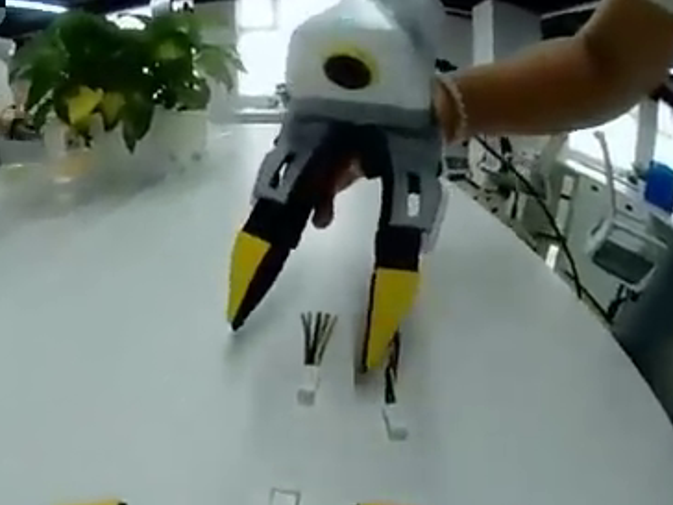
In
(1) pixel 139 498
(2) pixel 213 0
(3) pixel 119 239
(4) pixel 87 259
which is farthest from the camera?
(2) pixel 213 0

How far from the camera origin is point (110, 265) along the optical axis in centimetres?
29.3

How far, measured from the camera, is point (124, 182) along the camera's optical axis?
548mm

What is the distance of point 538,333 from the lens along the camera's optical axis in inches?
10.35

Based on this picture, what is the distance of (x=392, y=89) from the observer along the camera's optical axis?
0.598 feet

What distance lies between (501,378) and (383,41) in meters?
0.19

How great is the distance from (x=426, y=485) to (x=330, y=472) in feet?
0.14

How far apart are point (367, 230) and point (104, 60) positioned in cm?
42.7

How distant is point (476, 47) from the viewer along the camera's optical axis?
4516 millimetres

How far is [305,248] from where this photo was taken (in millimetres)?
351

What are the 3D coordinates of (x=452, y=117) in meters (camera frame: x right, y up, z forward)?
(0.085, 0.096, 0.258)

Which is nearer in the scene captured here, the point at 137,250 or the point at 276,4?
the point at 137,250

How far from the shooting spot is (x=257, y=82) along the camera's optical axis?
5.04 meters

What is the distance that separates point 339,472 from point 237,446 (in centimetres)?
4.5

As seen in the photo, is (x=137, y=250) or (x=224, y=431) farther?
(x=137, y=250)

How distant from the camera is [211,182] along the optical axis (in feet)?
1.88

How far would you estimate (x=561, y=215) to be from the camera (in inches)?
127.91

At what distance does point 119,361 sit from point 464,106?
0.28 metres

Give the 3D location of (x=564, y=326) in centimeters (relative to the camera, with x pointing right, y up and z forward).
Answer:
(19.1, -4.9, 27.8)

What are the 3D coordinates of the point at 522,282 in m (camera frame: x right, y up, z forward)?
(0.180, -0.020, 0.344)

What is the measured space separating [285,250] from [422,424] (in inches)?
4.58

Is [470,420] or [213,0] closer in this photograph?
[470,420]

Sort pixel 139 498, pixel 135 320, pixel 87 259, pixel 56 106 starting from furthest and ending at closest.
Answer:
pixel 56 106 > pixel 87 259 > pixel 135 320 > pixel 139 498
